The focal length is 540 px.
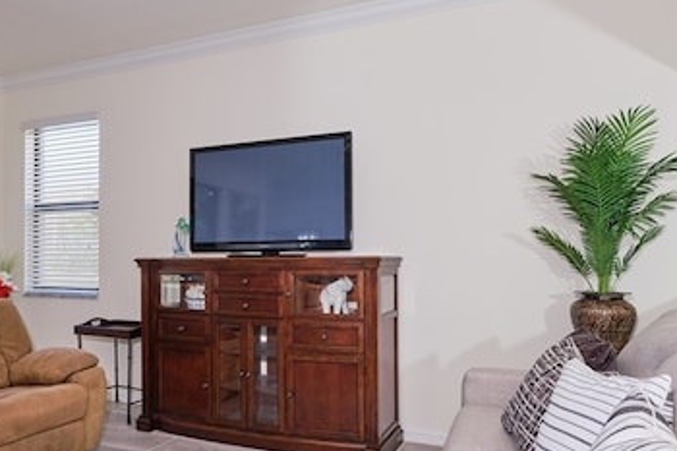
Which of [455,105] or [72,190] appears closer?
[455,105]

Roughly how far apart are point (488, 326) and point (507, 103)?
1276 millimetres

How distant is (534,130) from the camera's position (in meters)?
3.13

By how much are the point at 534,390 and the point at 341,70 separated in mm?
2377

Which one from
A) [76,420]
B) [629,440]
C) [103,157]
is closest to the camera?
[629,440]

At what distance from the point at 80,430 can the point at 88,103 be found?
8.87ft

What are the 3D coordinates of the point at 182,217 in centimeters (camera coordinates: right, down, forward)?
(-117, -6, 395)

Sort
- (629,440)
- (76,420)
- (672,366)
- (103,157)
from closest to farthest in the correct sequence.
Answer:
(629,440)
(672,366)
(76,420)
(103,157)

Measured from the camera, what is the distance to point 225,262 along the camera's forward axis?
10.5ft

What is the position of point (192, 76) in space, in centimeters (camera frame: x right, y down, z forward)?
(-110, -110, 397)

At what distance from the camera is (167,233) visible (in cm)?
400

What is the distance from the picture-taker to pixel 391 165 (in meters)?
3.42

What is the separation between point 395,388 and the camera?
329 centimetres

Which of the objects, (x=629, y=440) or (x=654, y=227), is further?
(x=654, y=227)

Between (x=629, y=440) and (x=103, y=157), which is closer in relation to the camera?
(x=629, y=440)

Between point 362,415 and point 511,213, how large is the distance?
55.2 inches

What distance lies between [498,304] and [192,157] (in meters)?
2.22

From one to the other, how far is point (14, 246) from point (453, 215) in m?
3.76

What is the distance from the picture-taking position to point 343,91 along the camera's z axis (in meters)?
3.54

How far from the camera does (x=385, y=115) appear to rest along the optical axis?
3.43m

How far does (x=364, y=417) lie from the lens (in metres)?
2.91

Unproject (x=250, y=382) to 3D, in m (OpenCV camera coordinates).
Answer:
(-0.53, 0.93, 3.13)

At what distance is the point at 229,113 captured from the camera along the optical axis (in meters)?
3.82
